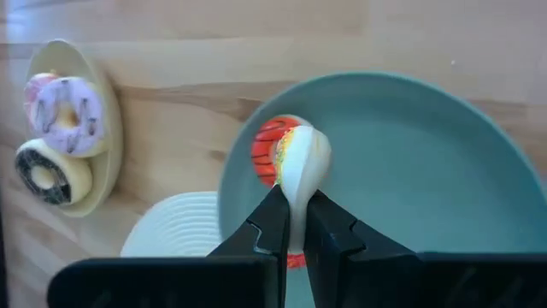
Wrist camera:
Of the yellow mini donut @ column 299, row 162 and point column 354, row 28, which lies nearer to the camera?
The yellow mini donut @ column 299, row 162
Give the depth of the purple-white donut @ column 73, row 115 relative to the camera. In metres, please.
0.276m
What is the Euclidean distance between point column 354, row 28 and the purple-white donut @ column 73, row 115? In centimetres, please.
27.4cm
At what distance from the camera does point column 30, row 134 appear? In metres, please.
0.414m
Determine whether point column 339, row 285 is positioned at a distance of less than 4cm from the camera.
No
